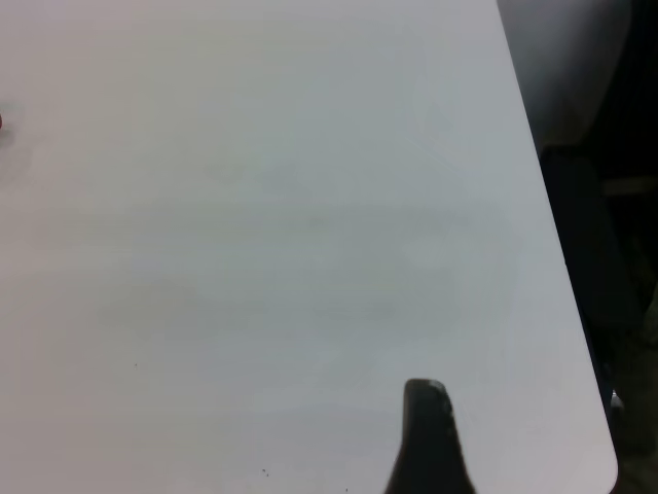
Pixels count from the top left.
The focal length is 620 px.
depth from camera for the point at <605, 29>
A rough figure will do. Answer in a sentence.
The point at <605, 29> sits 98 centimeters from the camera.
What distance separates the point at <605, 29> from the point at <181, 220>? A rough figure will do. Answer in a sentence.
The distance separating the point at <605, 29> and the point at <181, 220> is roughly 78 centimeters.
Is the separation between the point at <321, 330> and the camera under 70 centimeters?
Yes
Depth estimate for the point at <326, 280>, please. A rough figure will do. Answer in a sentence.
The range from the camera to the point at <326, 280> is 52 centimeters.
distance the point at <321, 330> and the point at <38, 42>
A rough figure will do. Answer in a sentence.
The distance separating the point at <321, 330> and the point at <38, 42> is roughly 43 centimeters.
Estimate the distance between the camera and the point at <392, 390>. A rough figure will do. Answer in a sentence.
The distance from the camera to the point at <392, 390> comes out to 48 centimeters.
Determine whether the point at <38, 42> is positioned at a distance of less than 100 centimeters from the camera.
Yes
